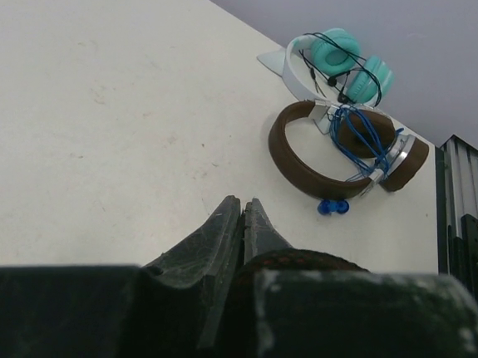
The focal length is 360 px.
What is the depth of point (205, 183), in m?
0.390
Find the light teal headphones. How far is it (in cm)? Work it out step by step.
Position in the image: (334, 48)
Edge pixels: (329, 85), (359, 48)
Size in pixels = sqrt((359 - 329)**2 + (85 - 48)**2) = 48 px
Actual size ~ 8.7 cm
Depth = focal length * actual size / size in pixels = 360 * 8.7 / 48 = 65.2 cm
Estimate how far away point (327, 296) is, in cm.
3.2
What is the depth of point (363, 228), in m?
0.449
